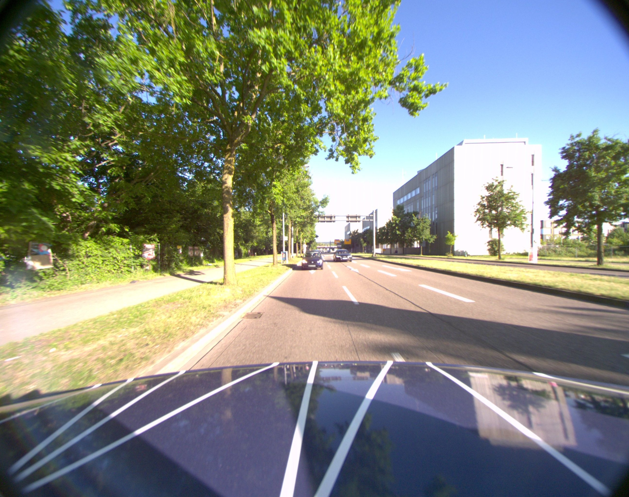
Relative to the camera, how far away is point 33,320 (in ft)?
16.3

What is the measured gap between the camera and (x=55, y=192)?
6305 millimetres

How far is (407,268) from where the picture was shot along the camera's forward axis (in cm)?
1671

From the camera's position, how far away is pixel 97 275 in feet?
28.6

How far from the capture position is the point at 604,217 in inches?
645

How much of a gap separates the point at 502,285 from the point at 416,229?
1697 inches

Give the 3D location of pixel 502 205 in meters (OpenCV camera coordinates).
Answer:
(22.66, -5.45, 26.82)

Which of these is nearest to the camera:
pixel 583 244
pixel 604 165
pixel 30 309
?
pixel 30 309

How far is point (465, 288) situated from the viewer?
28.5 ft

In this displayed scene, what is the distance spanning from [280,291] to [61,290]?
278 inches

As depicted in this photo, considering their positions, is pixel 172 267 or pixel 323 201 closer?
pixel 172 267

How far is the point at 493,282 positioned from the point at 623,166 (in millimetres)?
21134

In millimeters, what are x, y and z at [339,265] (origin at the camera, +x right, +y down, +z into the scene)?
(2283, 1379, 20964)

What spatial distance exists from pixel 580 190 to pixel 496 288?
56.7 ft

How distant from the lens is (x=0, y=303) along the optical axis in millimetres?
5816

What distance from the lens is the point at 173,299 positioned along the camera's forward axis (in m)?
7.07

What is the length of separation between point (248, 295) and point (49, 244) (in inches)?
214

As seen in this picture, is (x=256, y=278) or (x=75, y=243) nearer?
(x=75, y=243)

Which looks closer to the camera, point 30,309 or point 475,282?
point 30,309

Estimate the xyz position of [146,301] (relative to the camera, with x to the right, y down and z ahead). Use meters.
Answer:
(-5.29, 1.59, 6.92)

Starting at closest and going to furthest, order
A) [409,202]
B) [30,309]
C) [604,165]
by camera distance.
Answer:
[30,309] < [604,165] < [409,202]

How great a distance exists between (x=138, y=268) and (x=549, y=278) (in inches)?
734

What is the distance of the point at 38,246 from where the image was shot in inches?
260
